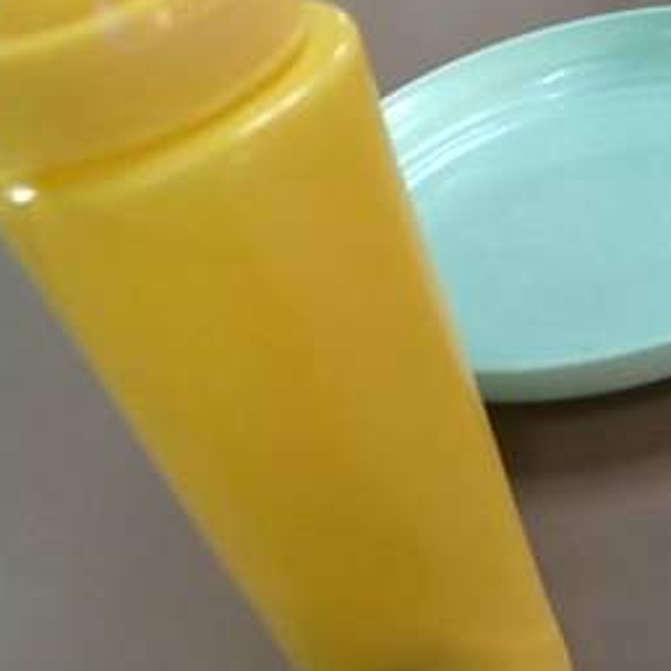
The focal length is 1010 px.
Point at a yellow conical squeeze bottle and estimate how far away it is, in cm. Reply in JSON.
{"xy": [210, 215], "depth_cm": 10.3}
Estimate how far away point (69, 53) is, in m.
0.095
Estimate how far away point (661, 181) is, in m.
0.317
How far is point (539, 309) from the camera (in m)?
0.284
